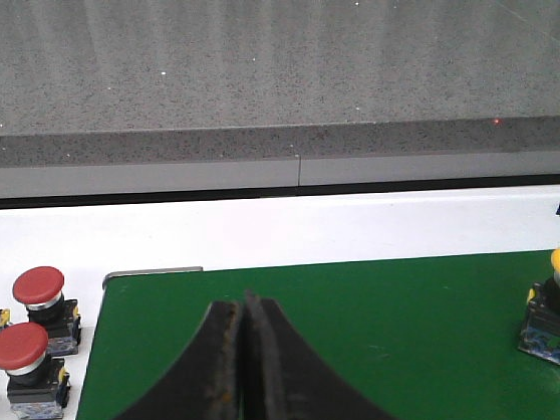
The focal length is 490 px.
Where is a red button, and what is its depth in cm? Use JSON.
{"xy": [39, 283], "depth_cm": 38.1}
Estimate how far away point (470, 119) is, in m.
0.52
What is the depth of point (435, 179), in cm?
59.1
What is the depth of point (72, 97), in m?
0.59
